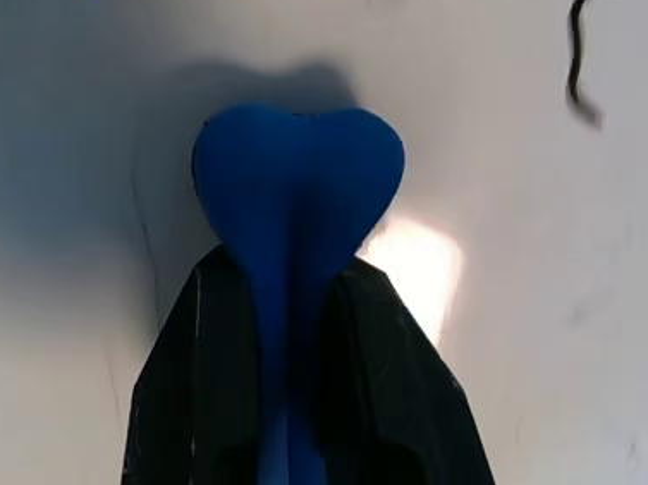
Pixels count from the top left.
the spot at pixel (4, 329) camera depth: 12 centimeters
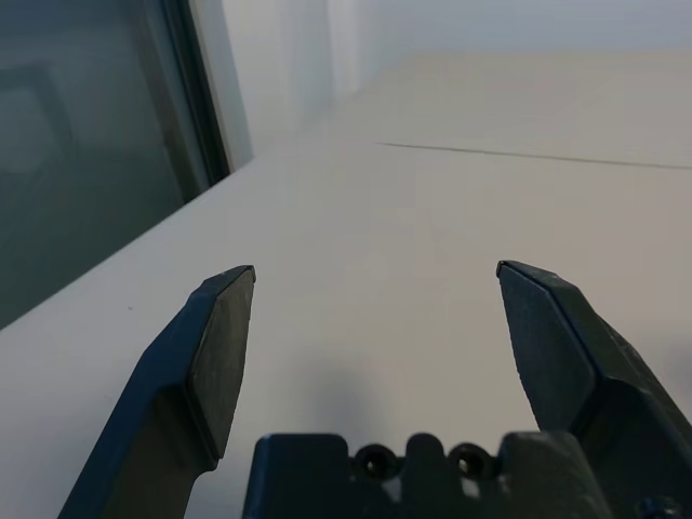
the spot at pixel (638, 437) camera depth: 7 centimeters
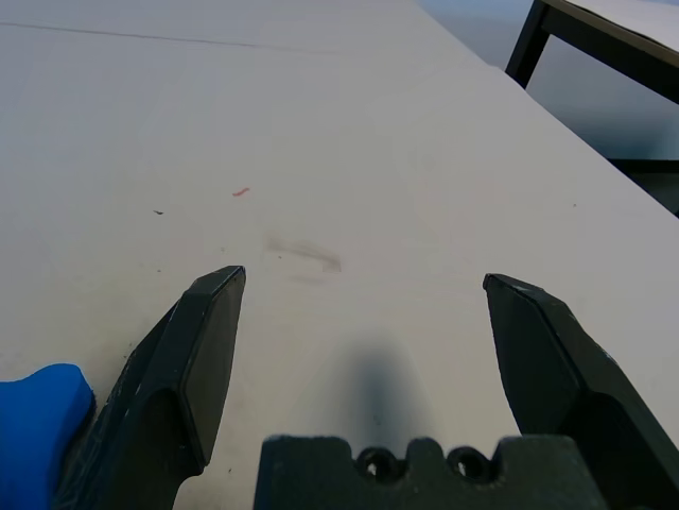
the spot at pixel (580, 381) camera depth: 8 centimeters
